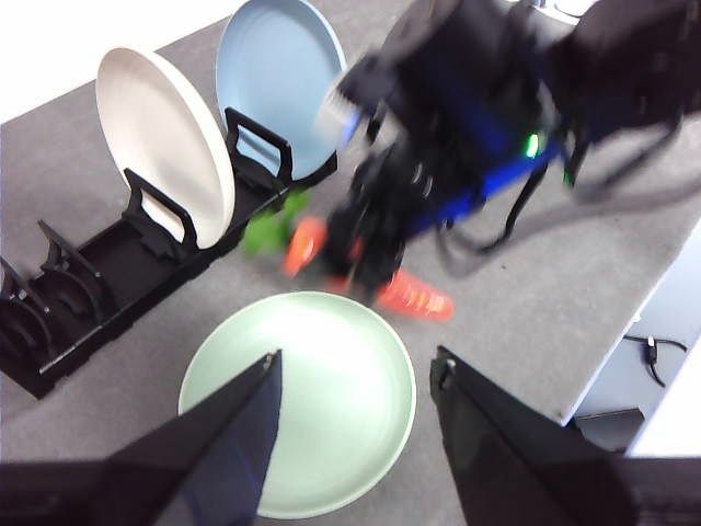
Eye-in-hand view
Operator: For alignment with the rack at (93,287), is a rightward move of the end effector required?
Robot: no
Operator: How much approach distance remains between the fingertips and the rack at (93,287), in inches?
Robot: Approx. 13.4 inches.
